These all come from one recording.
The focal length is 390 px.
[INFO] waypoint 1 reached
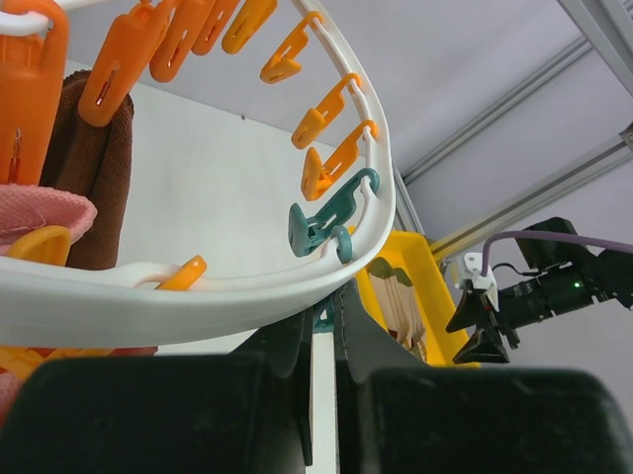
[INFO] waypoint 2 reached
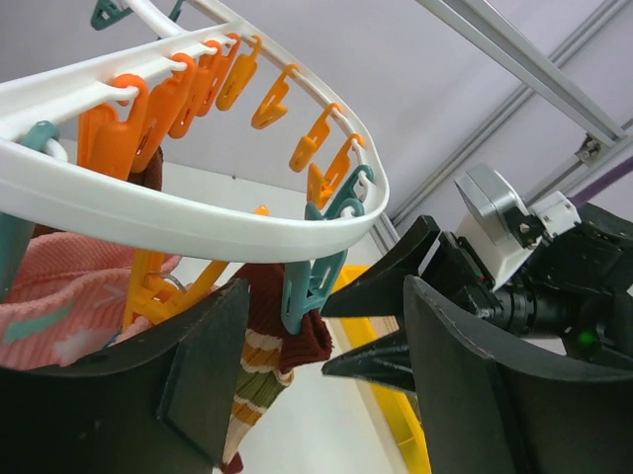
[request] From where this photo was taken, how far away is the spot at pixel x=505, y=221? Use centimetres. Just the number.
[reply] 21.9
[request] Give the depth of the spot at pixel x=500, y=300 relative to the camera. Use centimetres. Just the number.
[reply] 25.1
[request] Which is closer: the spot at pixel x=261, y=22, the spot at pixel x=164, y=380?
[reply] spot at pixel x=164, y=380
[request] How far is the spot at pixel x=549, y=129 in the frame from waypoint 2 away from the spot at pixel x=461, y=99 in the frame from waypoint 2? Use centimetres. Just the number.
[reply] 20.8
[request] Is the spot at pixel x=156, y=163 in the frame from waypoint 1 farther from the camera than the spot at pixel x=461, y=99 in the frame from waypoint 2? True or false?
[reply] false
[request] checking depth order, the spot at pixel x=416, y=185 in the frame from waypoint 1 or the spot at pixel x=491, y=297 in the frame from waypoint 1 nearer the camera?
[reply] spot at pixel x=491, y=297 in the frame from waypoint 1
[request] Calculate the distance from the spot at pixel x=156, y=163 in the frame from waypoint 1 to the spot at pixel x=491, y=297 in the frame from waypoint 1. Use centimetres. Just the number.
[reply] 50.4
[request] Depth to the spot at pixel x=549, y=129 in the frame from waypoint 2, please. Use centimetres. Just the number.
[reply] 86.2
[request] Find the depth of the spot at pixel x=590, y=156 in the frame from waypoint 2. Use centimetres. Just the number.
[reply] 64.1
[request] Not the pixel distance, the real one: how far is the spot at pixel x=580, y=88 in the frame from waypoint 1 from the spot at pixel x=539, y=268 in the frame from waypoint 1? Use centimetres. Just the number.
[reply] 52.2
